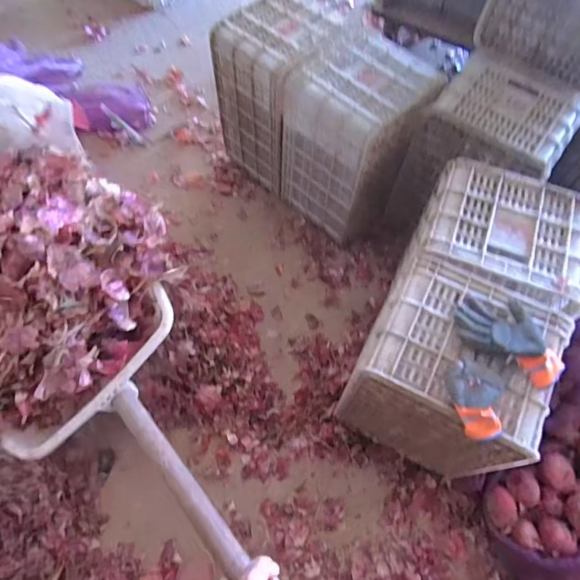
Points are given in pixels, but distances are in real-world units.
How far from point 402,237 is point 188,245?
0.782 metres

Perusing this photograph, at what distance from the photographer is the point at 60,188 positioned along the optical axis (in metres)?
0.664

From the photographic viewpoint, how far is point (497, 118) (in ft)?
3.819

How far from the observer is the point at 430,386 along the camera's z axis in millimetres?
833

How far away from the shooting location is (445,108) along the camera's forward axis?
1185 millimetres

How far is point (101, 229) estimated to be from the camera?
2.197ft

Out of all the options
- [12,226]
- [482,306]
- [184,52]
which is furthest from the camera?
[184,52]

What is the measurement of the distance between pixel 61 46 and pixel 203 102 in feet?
2.651

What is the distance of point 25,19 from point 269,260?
1.844 meters

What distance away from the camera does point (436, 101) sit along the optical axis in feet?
3.929

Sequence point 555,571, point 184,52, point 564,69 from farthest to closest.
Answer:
1. point 184,52
2. point 564,69
3. point 555,571

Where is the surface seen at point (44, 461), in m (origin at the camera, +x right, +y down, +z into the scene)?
(-0.623, 0.434, 1.103)

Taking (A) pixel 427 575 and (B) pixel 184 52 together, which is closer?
(A) pixel 427 575

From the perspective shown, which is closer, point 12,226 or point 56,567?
point 12,226

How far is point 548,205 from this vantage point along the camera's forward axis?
3.375 ft

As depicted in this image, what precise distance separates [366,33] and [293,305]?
2.845 ft

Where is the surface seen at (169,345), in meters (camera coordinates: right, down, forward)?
(-0.347, 0.158, 1.250)

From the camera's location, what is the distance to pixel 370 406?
0.957 meters

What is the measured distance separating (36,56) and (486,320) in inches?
83.32

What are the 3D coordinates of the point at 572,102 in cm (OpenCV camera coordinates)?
(77.0, -51.1, 118.7)

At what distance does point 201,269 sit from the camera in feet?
4.883

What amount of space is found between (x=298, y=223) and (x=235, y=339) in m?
0.529

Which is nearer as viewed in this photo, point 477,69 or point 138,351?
point 138,351
